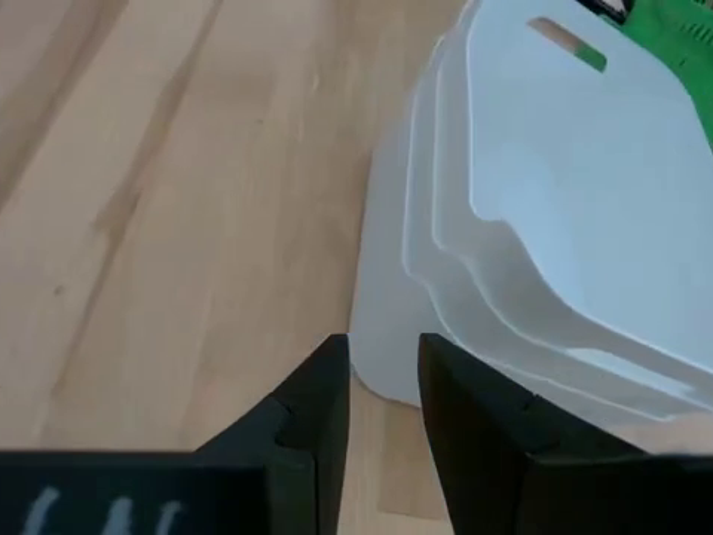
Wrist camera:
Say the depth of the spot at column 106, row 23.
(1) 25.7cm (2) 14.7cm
1

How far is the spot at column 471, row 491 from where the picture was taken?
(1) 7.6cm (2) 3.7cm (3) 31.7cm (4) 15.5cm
1

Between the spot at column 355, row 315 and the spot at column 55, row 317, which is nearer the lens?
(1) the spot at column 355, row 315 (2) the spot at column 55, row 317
2

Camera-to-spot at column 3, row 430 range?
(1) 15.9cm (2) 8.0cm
1

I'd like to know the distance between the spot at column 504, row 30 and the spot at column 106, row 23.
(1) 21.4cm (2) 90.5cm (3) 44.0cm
1

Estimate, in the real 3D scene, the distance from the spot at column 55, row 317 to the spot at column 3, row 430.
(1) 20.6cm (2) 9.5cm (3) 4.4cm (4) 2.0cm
3

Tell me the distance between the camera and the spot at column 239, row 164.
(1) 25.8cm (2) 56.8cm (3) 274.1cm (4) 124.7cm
1

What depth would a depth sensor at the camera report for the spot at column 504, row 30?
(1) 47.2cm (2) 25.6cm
2

